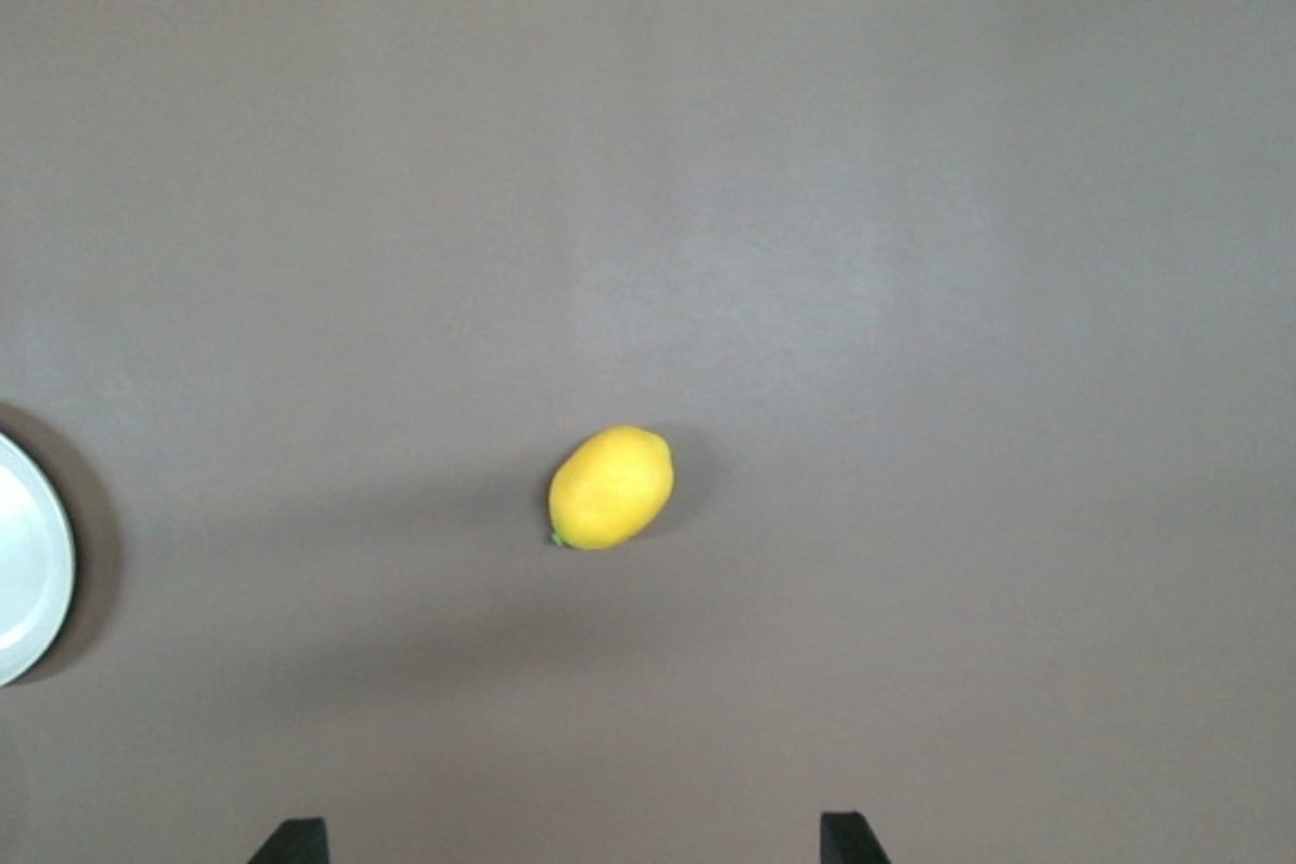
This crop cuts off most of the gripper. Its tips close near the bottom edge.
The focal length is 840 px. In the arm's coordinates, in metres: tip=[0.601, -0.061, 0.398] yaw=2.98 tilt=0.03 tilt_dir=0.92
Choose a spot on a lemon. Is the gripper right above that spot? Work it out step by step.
Lemon: pixel (610, 491)
Going straight down, the gripper lands at: (616, 538)
Error right in the image ~ -0.004 m
Error up in the image ~ 0.029 m
Image right, in the arm's axes = (cos(yaw), sin(yaw)) = (cos(2.98), sin(2.98)) = (-0.987, 0.161)
Image up, in the arm's axes = (-sin(yaw), cos(yaw)) = (-0.161, -0.987)
Move = error right * image right + error up * image up = -0.004 * (-0.987, 0.161) + 0.029 * (-0.161, -0.987) = (-0.001, -0.029) m
New position = tip + move = (0.601, -0.061) + (-0.001, -0.029) = (0.600, -0.090) m
Length of the move = sqrt((-0.001)**2 + (-0.029)**2) = 0.029 m
Lined up (within 0.02 m)? 0.029 >= 0.02, so no
